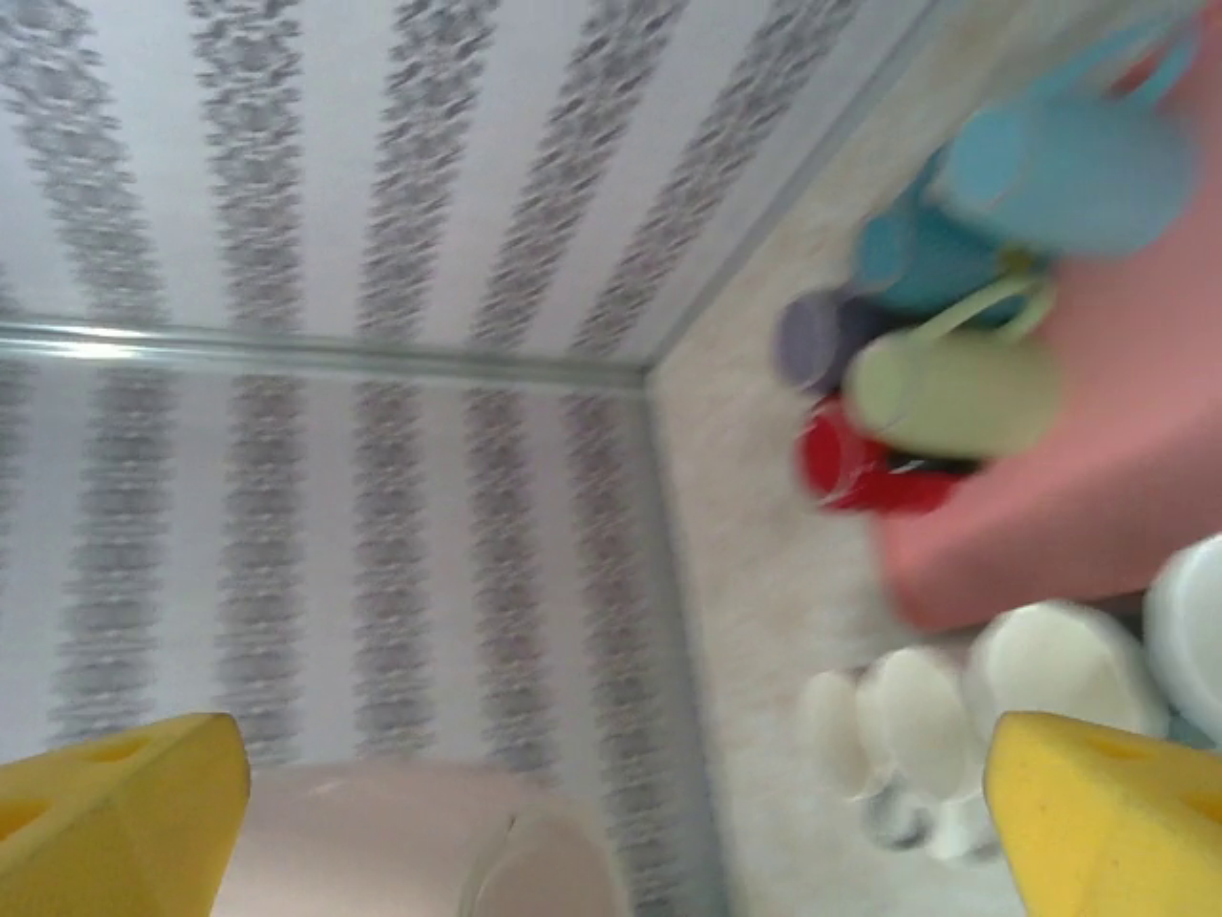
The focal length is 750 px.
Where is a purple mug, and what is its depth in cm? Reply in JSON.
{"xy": [825, 325], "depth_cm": 52.5}
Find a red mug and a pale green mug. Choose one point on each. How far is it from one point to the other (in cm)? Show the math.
Red mug: pixel (846, 469), depth ≈ 50.4 cm
Pale green mug: pixel (940, 386), depth ≈ 42.8 cm
Gap in the image plane ≈ 5.6 cm
Depth gap = 50.4 − 42.8 = 7.6 cm
Total distance = √(gap in the image plane² + depth gap²) = √(5.6² + 7.6²) = 9.4 cm
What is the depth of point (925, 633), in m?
0.550
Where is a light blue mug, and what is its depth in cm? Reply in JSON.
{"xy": [1066, 170], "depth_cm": 36.1}
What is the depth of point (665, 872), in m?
0.838
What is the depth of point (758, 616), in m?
0.760
